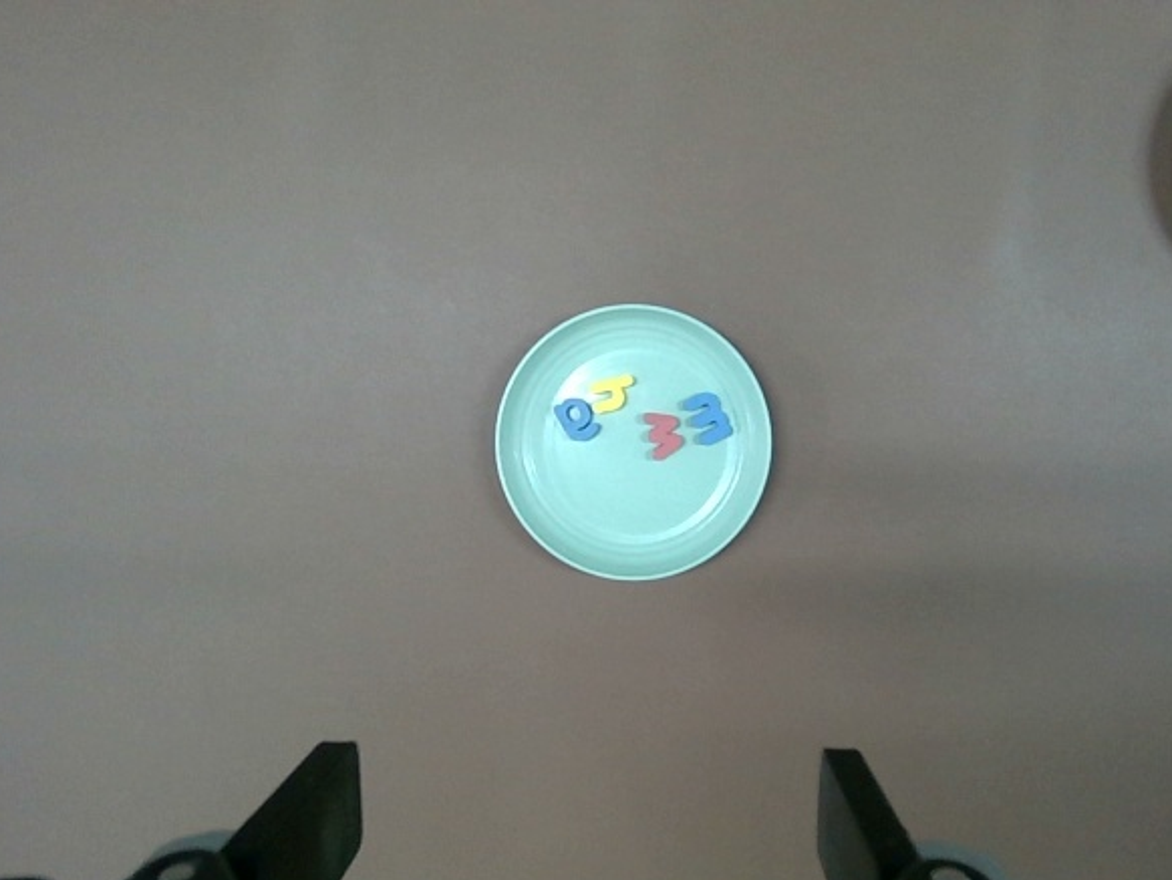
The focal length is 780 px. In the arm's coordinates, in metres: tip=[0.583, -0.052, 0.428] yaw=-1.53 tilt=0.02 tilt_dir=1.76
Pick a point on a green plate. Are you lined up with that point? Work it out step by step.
Green plate: pixel (631, 423)
Going straight down, the gripper lands at: (639, 523)
Offset right in the image ~ -0.004 m
Offset up in the image ~ 0.074 m
Image right, in the arm's axes = (cos(yaw), sin(yaw)) = (cos(-1.53), sin(-1.53)) = (0.041, -0.999)
Image up, in the arm's axes = (-sin(yaw), cos(yaw)) = (0.999, 0.041)
Move = offset right * image right + offset up * image up = -0.004 * (0.041, -0.999) + 0.074 * (0.999, 0.041) = (0.074, 0.007) m
Goal = tip + move = (0.583, -0.052) + (0.074, 0.007) = (0.657, -0.045) m
Length of the move = sqrt(0.074**2 + 0.007**2) = 0.074 m
Lined up (within 0.02 m)? 0.074 >= 0.02, so no
